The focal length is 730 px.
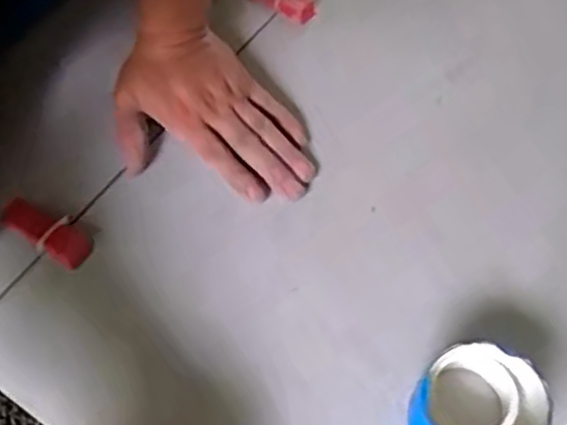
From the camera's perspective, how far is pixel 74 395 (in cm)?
46.3

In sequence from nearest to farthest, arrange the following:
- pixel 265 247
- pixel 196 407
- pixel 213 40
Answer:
pixel 196 407
pixel 265 247
pixel 213 40

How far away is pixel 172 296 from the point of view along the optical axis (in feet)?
1.639

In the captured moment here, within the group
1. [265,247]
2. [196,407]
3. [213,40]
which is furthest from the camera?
[213,40]

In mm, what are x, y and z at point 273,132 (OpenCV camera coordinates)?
(-8, -61, 549)

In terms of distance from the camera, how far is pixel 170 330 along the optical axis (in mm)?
489

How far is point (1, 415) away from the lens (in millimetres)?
454

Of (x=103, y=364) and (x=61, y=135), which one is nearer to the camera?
(x=103, y=364)

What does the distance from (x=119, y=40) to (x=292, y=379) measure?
1.021 ft

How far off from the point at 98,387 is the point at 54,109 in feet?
0.797

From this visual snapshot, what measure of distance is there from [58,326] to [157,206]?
0.109m

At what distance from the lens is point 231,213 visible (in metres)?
0.526

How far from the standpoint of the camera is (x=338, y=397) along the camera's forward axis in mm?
466

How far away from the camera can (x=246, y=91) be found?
1.843ft

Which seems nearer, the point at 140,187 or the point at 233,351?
the point at 233,351

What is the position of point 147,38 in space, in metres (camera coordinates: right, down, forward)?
(-0.105, -0.134, 0.557)

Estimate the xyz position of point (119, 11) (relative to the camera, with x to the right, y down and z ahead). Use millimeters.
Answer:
(-135, -166, 596)

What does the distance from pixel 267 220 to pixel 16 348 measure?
0.631ft

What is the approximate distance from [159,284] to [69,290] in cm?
6.1

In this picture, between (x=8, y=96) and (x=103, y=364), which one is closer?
(x=103, y=364)

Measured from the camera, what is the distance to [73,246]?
1.643 ft

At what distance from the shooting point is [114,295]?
1.639ft

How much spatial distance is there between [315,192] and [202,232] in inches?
3.55
